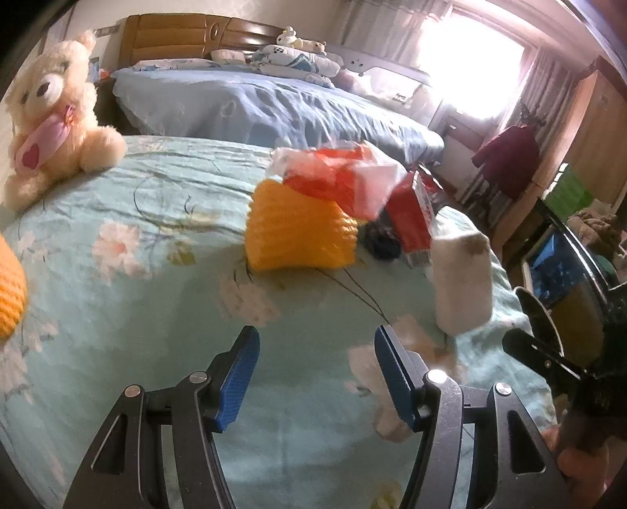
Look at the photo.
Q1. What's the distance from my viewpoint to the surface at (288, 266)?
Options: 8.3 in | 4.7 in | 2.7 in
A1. 8.3 in

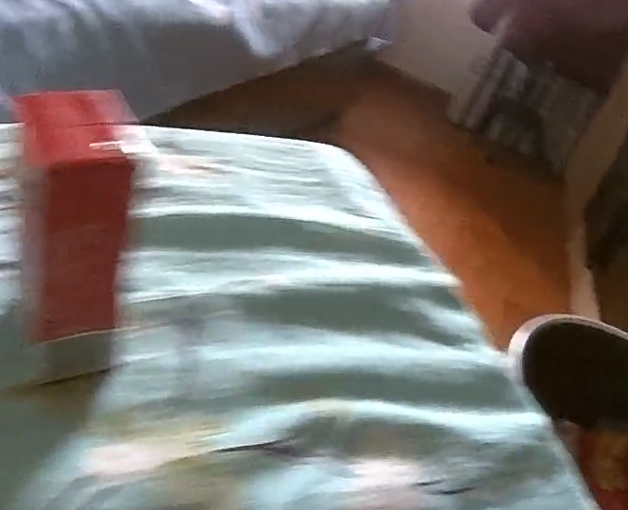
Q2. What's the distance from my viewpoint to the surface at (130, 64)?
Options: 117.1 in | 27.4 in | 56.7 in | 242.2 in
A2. 27.4 in

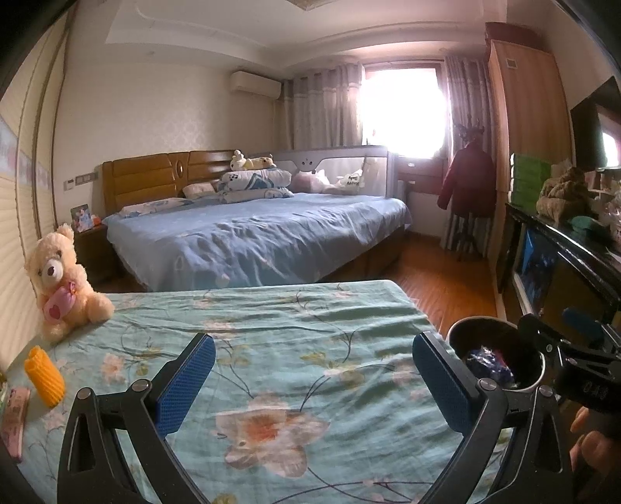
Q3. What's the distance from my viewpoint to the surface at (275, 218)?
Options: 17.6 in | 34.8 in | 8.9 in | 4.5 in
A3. 34.8 in

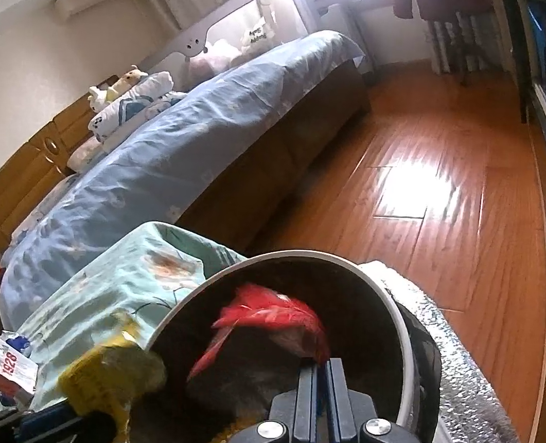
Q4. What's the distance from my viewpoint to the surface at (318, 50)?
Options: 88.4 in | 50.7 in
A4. 50.7 in

